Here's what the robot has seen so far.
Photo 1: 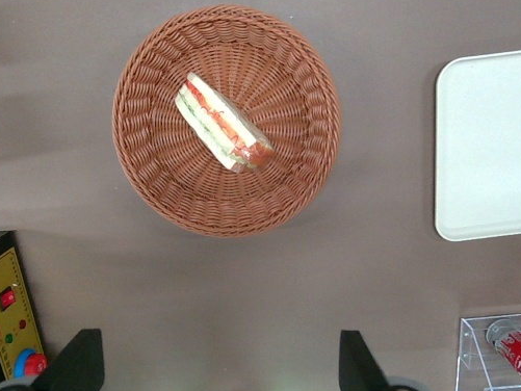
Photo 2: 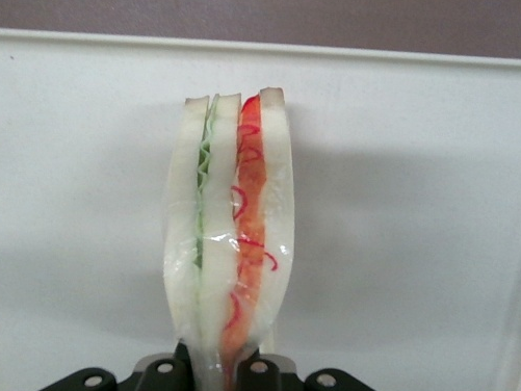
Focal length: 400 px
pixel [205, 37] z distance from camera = 218 millimeters
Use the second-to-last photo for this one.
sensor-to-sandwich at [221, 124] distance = 466 millimeters
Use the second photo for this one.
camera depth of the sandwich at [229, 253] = 144 millimeters
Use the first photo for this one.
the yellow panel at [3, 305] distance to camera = 570 millimeters
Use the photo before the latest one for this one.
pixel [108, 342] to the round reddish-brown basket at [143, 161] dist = 332 millimeters
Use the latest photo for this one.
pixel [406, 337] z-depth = 270 millimeters
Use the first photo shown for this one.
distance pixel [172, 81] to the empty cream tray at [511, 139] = 483 millimeters
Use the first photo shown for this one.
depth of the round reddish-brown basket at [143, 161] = 548 millimeters
